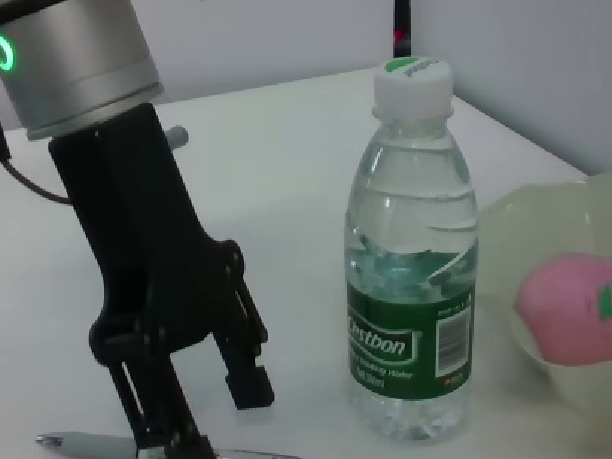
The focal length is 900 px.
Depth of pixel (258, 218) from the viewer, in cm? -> 65.8
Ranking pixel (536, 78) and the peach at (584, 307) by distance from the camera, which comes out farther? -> pixel (536, 78)
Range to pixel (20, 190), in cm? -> 72.1
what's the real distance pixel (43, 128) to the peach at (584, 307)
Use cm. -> 26.5
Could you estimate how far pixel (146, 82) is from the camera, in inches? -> 13.6
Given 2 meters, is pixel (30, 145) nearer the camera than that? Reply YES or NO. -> YES
